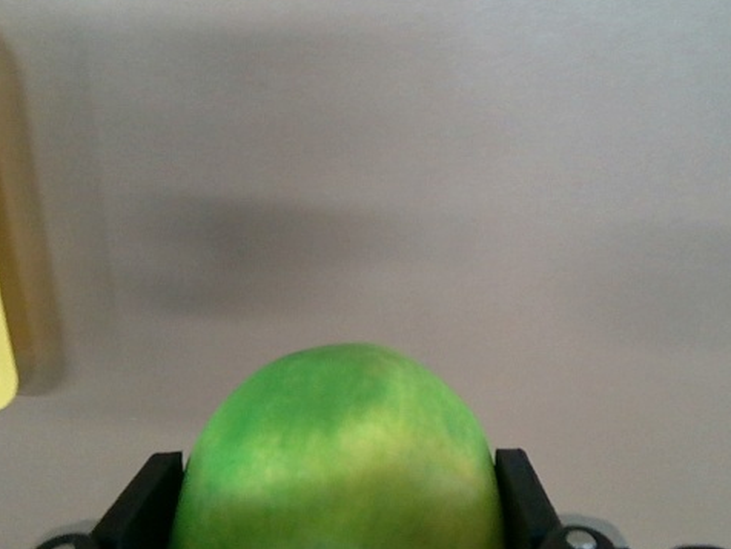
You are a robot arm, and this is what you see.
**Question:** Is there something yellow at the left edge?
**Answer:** Yes, part of a yellow object shows at the left edge.

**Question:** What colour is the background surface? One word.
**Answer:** Grey

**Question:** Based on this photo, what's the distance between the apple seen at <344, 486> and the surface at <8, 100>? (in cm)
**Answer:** 33.6

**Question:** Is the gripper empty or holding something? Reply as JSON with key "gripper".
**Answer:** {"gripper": "holding something"}

